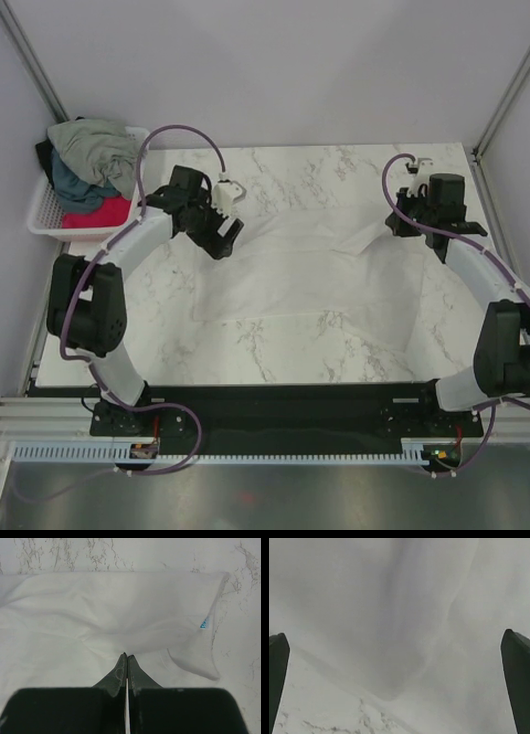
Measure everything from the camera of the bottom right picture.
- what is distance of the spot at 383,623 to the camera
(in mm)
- 233 mm.
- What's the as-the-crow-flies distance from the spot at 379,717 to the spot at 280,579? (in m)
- 0.110 m.
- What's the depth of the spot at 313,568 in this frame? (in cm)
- 22.1 cm.
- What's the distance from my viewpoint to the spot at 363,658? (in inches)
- 9.5 in.
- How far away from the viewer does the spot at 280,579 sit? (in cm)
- 22.3 cm.
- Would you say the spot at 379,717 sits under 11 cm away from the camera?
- No.
